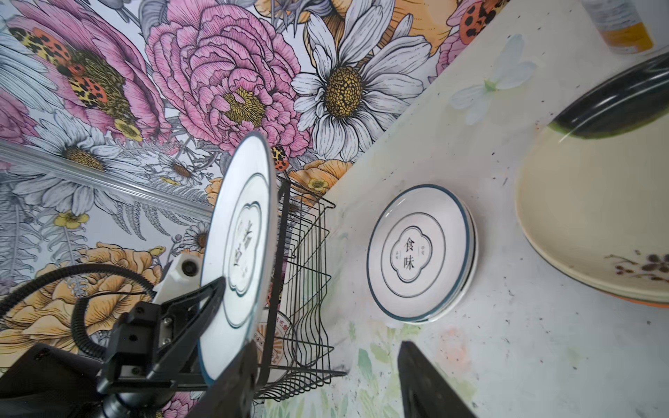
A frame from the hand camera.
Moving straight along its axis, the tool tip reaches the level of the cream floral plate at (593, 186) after 11.0 cm.
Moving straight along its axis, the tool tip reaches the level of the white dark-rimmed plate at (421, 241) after 21.6 cm.
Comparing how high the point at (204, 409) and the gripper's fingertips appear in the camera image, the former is lower.
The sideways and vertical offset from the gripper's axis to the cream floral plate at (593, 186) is 20.9 cm right and 2.9 cm up.
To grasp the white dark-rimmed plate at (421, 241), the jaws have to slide right.
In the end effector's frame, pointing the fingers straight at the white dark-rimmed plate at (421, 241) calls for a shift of 13.4 cm right and 8.3 cm down.
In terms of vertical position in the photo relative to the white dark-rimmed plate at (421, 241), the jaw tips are further down.
